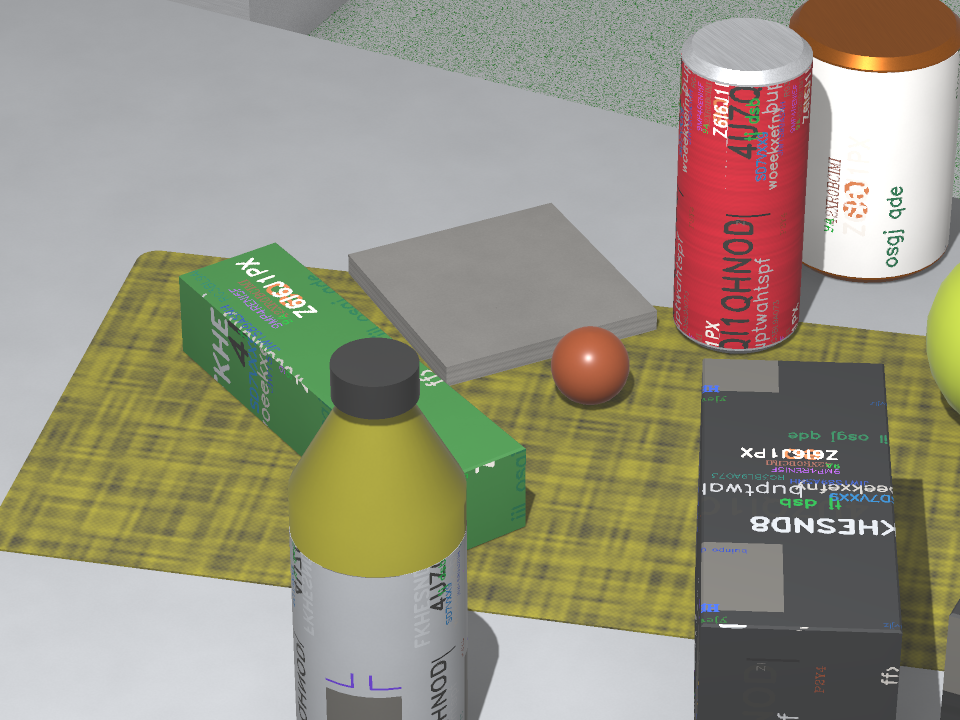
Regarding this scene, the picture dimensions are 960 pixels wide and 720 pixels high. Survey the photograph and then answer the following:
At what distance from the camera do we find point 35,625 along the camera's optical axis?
1.364 m

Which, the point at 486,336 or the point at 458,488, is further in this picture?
the point at 486,336

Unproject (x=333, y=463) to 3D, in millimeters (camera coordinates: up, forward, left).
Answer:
(-35, 1218, 49)

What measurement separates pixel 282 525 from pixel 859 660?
0.287 metres

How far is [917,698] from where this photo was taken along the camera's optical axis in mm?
1327

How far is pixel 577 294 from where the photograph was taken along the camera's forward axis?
1.537 m

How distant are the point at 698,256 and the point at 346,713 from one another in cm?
31.7

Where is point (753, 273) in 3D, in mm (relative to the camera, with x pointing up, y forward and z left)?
(35, 1490, -112)

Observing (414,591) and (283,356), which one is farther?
(283,356)

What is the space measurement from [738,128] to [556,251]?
141mm

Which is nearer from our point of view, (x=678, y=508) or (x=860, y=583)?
(x=860, y=583)

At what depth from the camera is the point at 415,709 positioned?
1259mm

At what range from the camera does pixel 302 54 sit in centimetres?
173.6

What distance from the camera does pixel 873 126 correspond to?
4.978 feet

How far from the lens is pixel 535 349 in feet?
4.947

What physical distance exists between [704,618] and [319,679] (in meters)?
0.140

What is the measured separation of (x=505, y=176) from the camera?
5.381 ft
